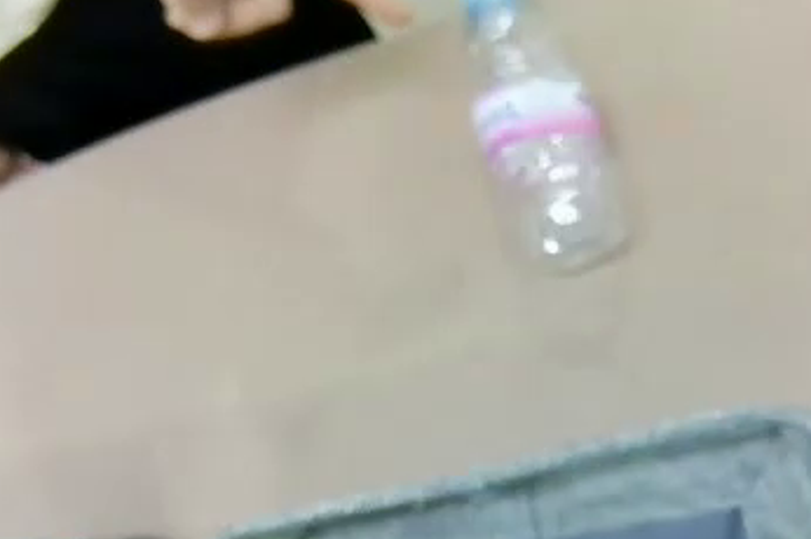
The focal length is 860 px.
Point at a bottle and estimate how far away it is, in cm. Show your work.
Pixel: (540, 130)
Edges: (479, 140), (586, 99)
Apparent size = sqrt((586 - 479)^2 + (140 - 99)^2) = 115 px
Actual size: about 5.8 cm
Distance = focal length * actual size / apparent size = 860 * 5.8 / 115 = 43.4 cm
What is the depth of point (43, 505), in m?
0.515
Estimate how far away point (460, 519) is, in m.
0.415
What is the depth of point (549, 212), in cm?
42.1
